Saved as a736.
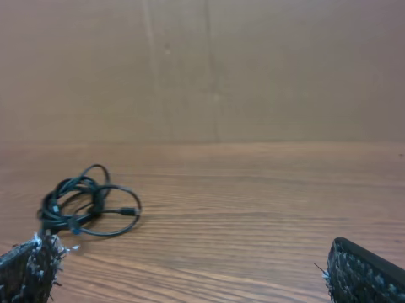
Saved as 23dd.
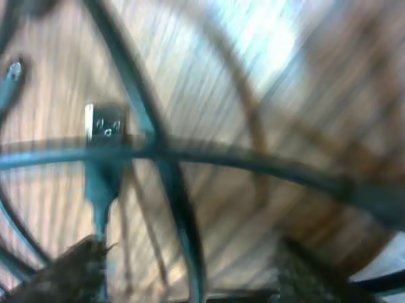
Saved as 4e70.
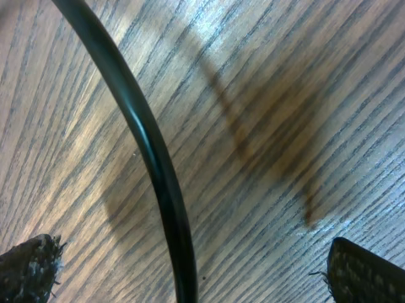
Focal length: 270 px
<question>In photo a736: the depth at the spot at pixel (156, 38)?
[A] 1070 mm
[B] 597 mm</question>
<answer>B</answer>
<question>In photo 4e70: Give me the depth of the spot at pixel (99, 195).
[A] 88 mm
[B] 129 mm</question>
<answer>B</answer>
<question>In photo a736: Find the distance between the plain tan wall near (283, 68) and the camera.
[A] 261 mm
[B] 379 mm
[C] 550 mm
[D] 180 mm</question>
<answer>C</answer>
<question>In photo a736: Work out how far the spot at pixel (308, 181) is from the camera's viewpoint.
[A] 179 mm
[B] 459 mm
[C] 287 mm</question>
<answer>B</answer>
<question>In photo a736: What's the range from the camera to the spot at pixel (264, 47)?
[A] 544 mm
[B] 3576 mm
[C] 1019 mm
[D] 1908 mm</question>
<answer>A</answer>
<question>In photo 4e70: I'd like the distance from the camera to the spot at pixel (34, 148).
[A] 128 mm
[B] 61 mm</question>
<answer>A</answer>
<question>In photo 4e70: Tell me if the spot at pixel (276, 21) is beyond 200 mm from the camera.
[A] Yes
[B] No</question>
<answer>B</answer>
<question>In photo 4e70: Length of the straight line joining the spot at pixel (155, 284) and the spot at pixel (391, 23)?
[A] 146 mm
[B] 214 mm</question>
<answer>A</answer>
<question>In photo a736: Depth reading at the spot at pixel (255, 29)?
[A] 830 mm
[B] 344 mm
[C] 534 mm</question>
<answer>C</answer>
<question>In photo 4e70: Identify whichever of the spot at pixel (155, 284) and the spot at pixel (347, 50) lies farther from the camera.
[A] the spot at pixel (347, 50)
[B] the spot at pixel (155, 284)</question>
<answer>B</answer>
